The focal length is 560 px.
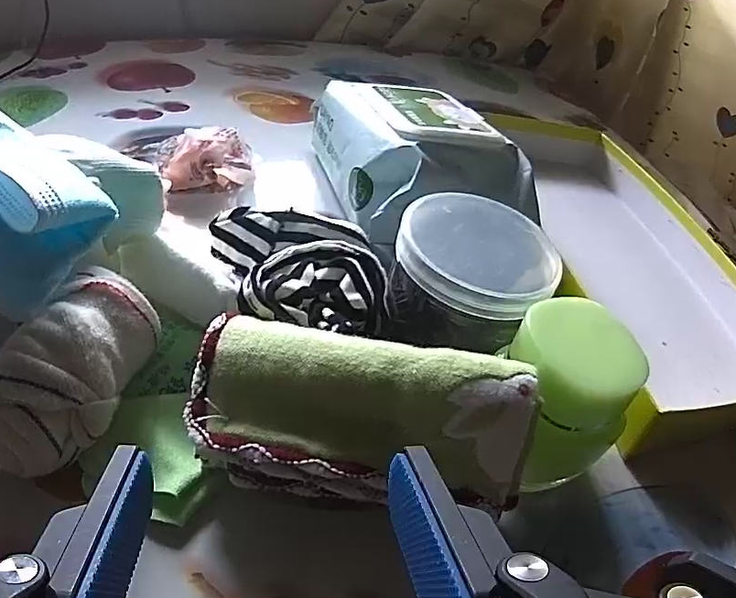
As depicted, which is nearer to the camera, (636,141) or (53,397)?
(53,397)

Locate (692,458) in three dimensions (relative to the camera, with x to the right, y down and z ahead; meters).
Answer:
(0.165, 0.075, 0.239)

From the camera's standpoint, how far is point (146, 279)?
22.2 centimetres

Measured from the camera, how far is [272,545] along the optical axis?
6.91 inches

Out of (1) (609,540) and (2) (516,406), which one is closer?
(2) (516,406)

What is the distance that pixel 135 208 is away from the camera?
0.211m

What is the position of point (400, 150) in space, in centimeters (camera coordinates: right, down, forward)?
(1.8, -7.4, 27.6)

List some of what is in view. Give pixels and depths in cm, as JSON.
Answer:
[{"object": "empty yellow-rimmed box", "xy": [719, 404], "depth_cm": 21.7}, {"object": "rolled green towel", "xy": [362, 408], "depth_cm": 17.3}, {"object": "blue face mask", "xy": [23, 207], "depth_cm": 14.3}]

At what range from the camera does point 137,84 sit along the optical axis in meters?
0.452

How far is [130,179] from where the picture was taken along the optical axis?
0.681 feet

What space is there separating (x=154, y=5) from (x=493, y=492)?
661mm

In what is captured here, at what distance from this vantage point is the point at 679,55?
0.759 metres

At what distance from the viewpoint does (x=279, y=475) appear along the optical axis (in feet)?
0.553

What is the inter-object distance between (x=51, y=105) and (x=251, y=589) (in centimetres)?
42.1

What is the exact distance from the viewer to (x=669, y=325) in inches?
12.14

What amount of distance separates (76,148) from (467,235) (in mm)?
163

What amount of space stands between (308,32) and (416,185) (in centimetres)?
48.5

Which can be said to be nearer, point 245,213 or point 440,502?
point 440,502
